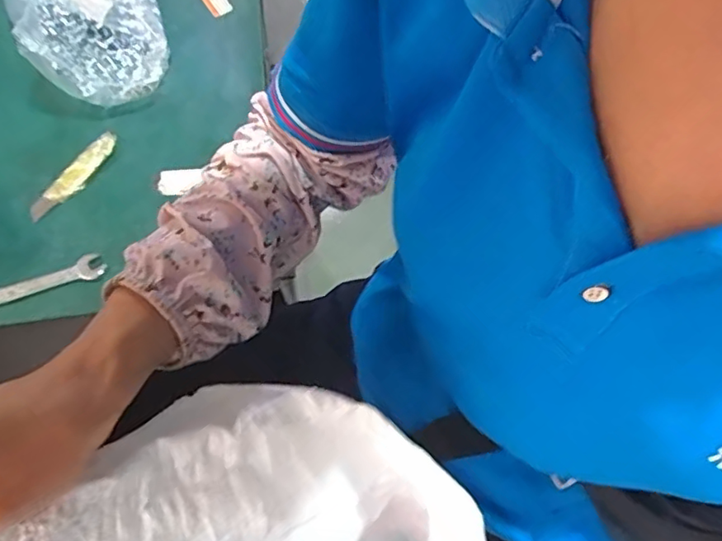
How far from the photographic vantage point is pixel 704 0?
0.15 m

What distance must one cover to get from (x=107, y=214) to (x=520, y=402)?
1.439 ft

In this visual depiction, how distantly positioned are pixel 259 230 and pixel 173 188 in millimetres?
273

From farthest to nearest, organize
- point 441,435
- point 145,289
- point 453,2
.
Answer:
point 441,435 → point 145,289 → point 453,2

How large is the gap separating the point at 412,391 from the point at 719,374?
0.28m

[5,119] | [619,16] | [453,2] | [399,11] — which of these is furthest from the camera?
[5,119]

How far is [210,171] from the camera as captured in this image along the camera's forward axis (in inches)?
13.99

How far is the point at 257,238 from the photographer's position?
0.34m

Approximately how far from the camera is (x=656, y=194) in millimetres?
179

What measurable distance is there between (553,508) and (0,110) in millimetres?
662

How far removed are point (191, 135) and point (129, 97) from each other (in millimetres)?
74

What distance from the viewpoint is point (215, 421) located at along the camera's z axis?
311 millimetres

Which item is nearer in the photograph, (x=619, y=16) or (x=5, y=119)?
(x=619, y=16)

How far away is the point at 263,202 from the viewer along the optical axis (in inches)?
13.49

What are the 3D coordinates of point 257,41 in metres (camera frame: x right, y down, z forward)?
(-0.123, -0.273, 0.680)

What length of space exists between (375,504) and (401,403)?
0.08 metres

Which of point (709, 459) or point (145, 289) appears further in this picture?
point (145, 289)

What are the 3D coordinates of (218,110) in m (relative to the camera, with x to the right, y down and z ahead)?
(-0.161, -0.181, 0.646)

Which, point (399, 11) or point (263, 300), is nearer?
point (399, 11)

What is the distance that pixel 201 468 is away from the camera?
310mm

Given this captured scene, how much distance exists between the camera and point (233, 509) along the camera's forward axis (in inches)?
13.04

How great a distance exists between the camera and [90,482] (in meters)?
0.27

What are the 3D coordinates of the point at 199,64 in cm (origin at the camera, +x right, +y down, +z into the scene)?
(-18.6, -23.8, 66.3)
